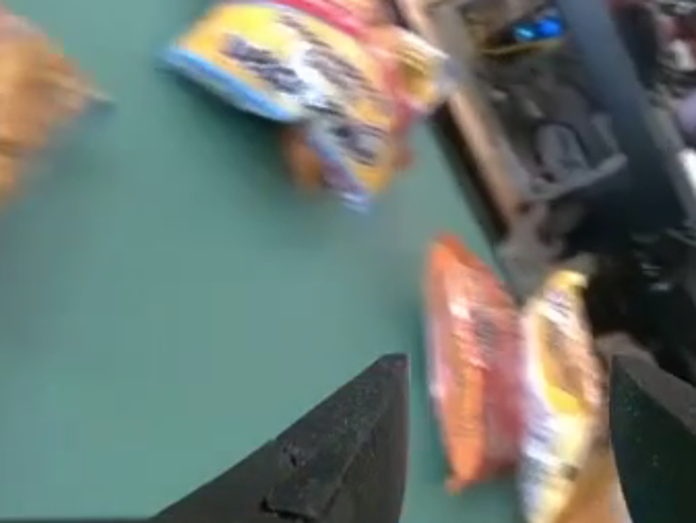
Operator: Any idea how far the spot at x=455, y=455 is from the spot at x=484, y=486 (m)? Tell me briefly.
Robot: The spot at x=484, y=486 lies at a distance from the spot at x=455, y=455 of about 0.061 m.
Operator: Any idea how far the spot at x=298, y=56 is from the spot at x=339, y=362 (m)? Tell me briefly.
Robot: The spot at x=339, y=362 lies at a distance from the spot at x=298, y=56 of about 0.155 m.
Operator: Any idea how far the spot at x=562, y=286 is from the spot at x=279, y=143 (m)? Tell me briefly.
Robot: The spot at x=279, y=143 lies at a distance from the spot at x=562, y=286 of about 0.207 m.
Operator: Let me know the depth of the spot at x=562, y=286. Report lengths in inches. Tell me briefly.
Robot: The estimated depth of the spot at x=562, y=286 from the camera is 17.3 in.
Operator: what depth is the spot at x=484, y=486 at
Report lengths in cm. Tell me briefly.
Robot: The estimated depth of the spot at x=484, y=486 from the camera is 41.8 cm.
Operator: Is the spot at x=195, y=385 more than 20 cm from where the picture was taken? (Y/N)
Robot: Y
